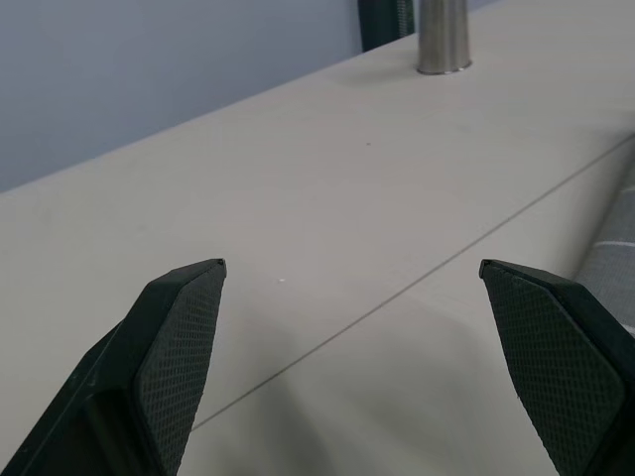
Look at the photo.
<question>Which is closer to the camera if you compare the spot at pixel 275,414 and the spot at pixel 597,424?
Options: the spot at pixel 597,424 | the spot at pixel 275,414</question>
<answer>the spot at pixel 597,424</answer>
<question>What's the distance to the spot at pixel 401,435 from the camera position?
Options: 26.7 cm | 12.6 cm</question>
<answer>12.6 cm</answer>
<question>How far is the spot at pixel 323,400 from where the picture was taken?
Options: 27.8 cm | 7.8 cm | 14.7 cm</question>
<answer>14.7 cm</answer>
